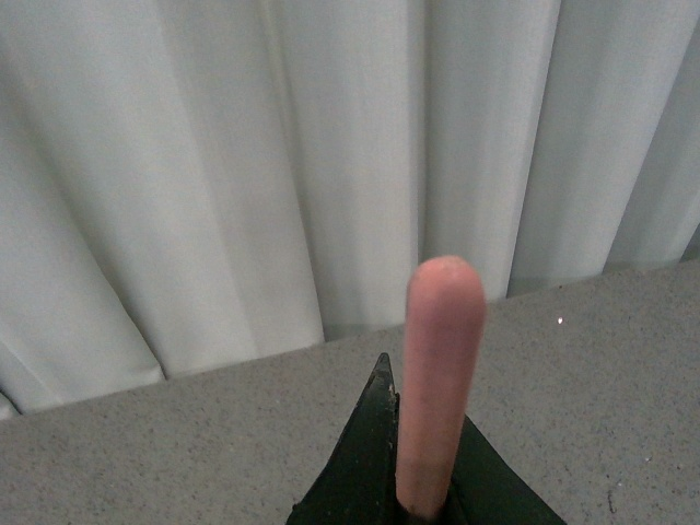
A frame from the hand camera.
Looking at the surface at column 411, row 156 and the surface at column 210, row 60, what sits nearer the lens is the surface at column 210, row 60.
The photo places the surface at column 234, row 500 at a depth of 0.342 m.
Comparing the surface at column 585, row 101 and the surface at column 388, row 97, the smaller distance from the camera belongs to the surface at column 388, row 97.
From the lens, the surface at column 314, row 100 is about 0.355 m away.
The distance from the camera to the surface at column 62, row 187 is 0.327 m.
The Euclidean distance from the surface at column 314, row 100 to the surface at column 234, row 500 measures 0.328 m.
distance from the surface at column 62, row 187 to the surface at column 585, row 101 is roughly 0.465 m
